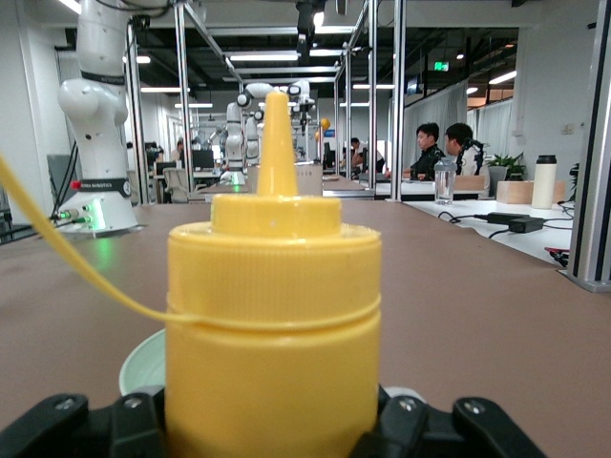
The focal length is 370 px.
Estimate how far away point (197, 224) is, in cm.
11.0
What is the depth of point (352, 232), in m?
0.103
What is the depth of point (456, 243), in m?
0.823
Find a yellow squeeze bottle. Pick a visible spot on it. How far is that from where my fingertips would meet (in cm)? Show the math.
Where the fingertips would meet: at (283, 365), depth: about 16.4 cm
Yellow squeeze bottle: at (272, 379), depth: about 8.5 cm
Ahead = object depth - fingertip depth = 8.5 - 16.4 = -7.9 cm
Right of the fingertips: about 0.3 cm
Down from the fingertips: about -2.5 cm
Straight-line distance = sqrt(ahead^2 + right^2 + down^2) = sqrt((-7.9)^2 + 0.3^2 + (-2.5)^2) = 8.3 cm
